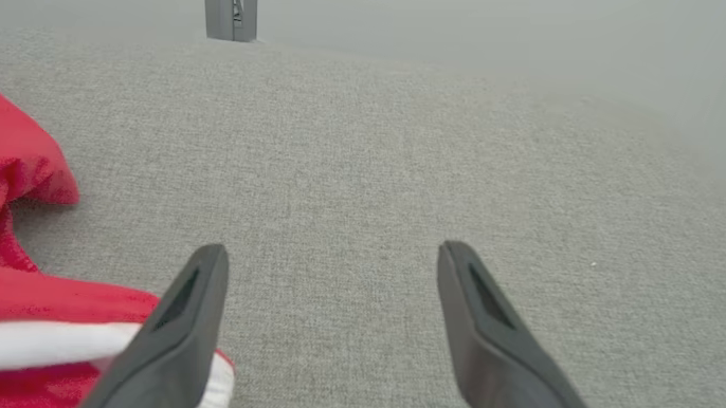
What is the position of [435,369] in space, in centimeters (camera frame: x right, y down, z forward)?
(2.7, 6.2, 19.8)

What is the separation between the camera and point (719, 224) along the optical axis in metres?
0.313

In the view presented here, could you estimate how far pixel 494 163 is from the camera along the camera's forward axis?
1.035 feet

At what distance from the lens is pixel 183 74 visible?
0.341 meters

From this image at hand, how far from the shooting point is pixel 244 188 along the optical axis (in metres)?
0.253

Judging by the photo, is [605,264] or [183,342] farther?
[605,264]

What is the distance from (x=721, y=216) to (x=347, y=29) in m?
0.513

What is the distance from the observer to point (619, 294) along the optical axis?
246mm

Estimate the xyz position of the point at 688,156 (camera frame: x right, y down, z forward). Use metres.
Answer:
(0.225, -0.033, 0.377)

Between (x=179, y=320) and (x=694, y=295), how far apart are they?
0.256m

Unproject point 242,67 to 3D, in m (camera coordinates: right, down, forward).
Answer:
(-0.087, -0.100, 0.374)

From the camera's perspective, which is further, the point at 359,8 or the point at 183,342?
the point at 359,8

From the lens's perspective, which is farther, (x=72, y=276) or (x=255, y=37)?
(x=255, y=37)

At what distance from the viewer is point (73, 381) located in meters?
0.128

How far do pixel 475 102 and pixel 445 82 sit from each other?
0.035m

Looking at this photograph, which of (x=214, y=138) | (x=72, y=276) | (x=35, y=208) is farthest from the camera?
(x=214, y=138)

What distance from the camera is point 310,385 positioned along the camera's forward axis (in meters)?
0.183

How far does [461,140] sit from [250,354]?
0.202 meters

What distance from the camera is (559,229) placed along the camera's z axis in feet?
0.902

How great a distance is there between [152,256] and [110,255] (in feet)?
0.055

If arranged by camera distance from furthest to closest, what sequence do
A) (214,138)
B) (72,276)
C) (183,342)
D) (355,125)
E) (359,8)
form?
(359,8), (355,125), (214,138), (72,276), (183,342)

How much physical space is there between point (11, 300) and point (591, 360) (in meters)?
0.204

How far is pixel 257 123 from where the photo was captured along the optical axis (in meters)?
0.303
